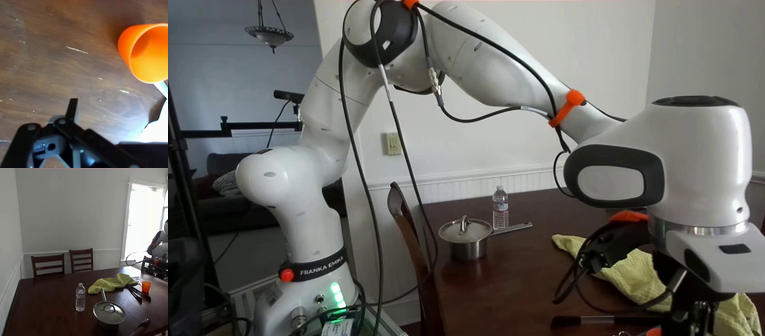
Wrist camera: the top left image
Prompt: distance camera the orange cup located at (x=158, y=53)
No need to be exact.
Response: Approx. 269 mm

Prompt: Please give distance of pixel (x=6, y=83) from the orange cup located at (x=158, y=53). No need to be exact.
Response: Approx. 252 mm

Prompt: Nearer to camera: pixel (x=157, y=124), or pixel (x=23, y=48)?
Response: Pixel (x=23, y=48)

Prompt: What distance separates pixel (x=10, y=72) from the camera? No need to be exact.
Response: Approx. 284 mm

